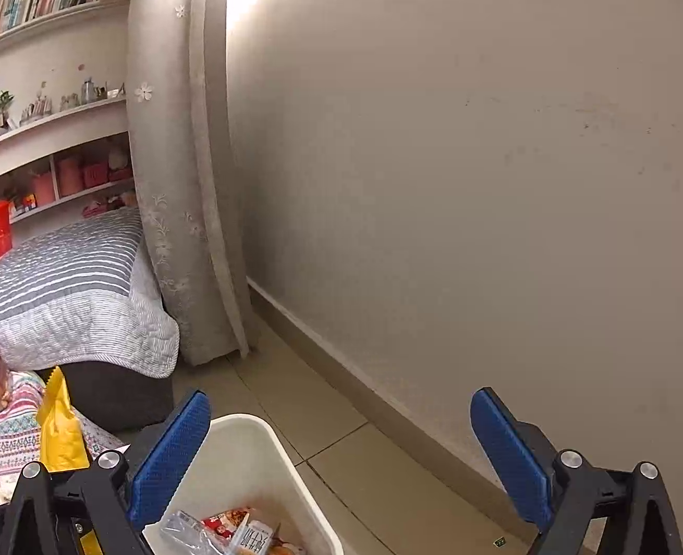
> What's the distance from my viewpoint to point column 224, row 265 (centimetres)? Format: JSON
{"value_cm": 65.2}
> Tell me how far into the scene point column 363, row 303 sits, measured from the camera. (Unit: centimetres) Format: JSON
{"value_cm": 57.8}
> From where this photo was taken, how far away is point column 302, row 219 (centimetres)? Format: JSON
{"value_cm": 66.5}
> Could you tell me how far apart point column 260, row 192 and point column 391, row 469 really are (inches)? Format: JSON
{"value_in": 27.5}
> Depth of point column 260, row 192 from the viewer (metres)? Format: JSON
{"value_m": 0.782}
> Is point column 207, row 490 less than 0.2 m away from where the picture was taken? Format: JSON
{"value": false}
